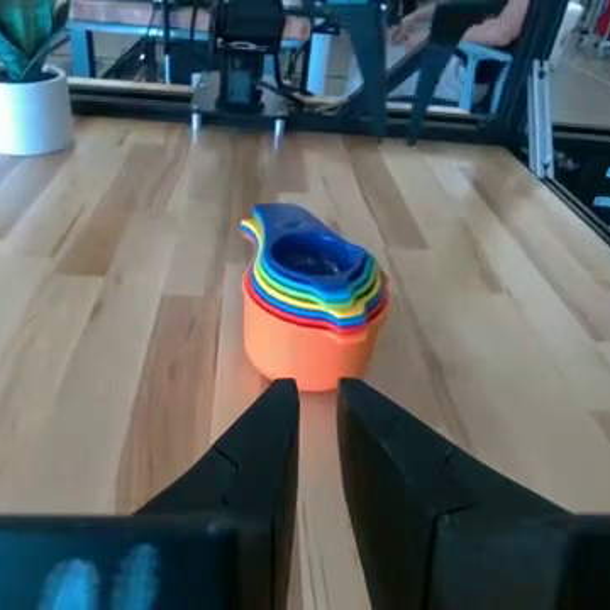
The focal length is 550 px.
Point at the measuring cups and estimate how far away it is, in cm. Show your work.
Location: (314, 314)
Endpoints: (245, 299), (387, 295)
Apparent span = √((387 − 245)² + (299 − 295)²) = 142 px
Actual span ≈ 7.9 cm
Distance from the camera = focal length × actual span / apparent span = 550 × 7.9 / 142 = 30.6 cm
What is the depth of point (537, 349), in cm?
37.8
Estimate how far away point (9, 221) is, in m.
0.47
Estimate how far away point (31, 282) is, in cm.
39.6
